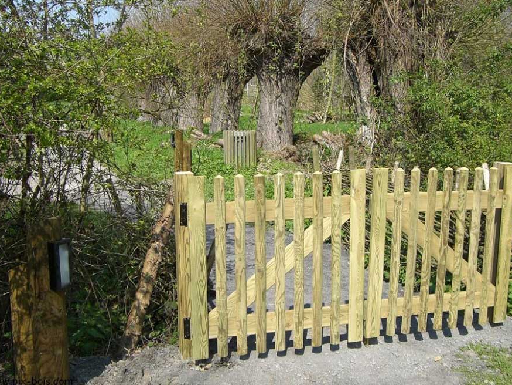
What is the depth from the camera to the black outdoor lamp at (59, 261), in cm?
260.4
